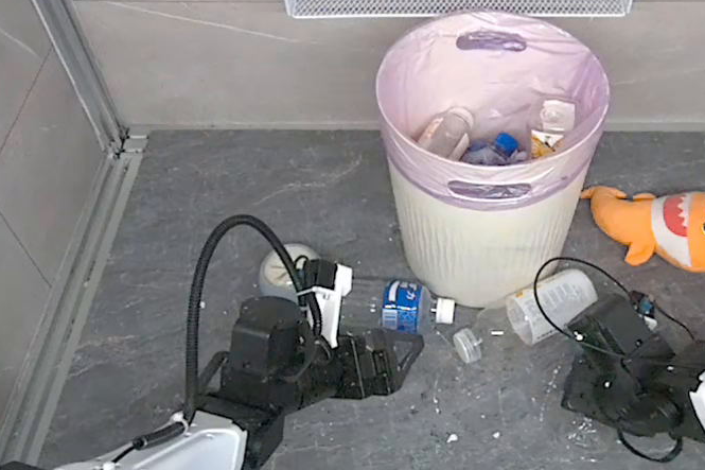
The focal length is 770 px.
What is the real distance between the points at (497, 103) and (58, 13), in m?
0.611
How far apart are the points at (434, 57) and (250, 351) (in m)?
0.437
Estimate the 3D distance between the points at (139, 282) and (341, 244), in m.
0.278
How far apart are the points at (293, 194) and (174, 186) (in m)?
0.182
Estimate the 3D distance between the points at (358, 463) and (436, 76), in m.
0.478
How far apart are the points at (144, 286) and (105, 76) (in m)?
0.354
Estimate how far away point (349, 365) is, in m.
0.791
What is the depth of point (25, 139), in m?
1.027
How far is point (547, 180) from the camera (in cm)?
81.3
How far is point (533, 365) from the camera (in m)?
0.970
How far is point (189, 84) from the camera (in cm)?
118.9
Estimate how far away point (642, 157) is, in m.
1.199
